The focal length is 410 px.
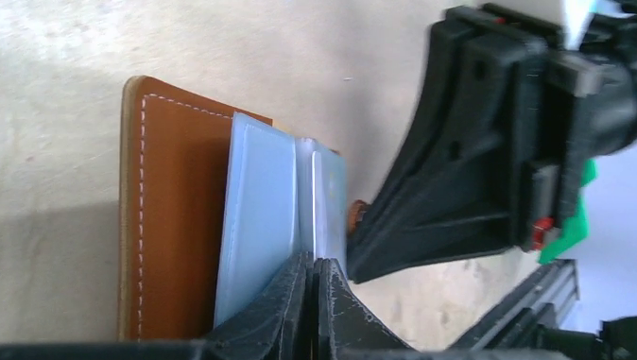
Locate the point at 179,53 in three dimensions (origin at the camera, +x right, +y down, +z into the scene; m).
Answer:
(-0.056, -0.051, 0.168)

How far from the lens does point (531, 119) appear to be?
0.503 ft

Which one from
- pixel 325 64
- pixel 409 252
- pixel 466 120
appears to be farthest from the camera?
pixel 325 64

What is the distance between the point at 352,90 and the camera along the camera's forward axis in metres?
0.253

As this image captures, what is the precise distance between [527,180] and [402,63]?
6.47 inches

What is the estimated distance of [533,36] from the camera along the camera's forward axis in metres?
0.141

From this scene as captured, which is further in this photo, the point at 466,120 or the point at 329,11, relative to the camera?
the point at 329,11

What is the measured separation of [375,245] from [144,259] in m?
0.115

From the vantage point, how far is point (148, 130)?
101 millimetres

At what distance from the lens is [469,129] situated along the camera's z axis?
0.157m

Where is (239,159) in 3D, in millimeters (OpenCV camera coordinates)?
(-22, -6, 116)

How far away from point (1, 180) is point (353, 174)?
0.554 feet

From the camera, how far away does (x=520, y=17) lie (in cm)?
15.5

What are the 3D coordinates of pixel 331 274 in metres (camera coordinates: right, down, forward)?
(0.004, 0.027, 0.115)

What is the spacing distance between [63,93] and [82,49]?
0.056 feet

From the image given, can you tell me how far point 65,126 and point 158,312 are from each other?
73 millimetres

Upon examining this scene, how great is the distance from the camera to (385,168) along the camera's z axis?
272 mm

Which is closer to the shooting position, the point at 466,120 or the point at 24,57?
the point at 24,57

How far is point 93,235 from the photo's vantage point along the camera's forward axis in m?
0.137

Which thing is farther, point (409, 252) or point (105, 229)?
point (409, 252)

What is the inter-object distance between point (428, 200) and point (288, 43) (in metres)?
0.108

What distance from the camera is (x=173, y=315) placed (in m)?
0.104

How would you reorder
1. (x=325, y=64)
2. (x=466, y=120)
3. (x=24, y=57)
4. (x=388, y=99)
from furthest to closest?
(x=388, y=99) > (x=325, y=64) > (x=466, y=120) > (x=24, y=57)
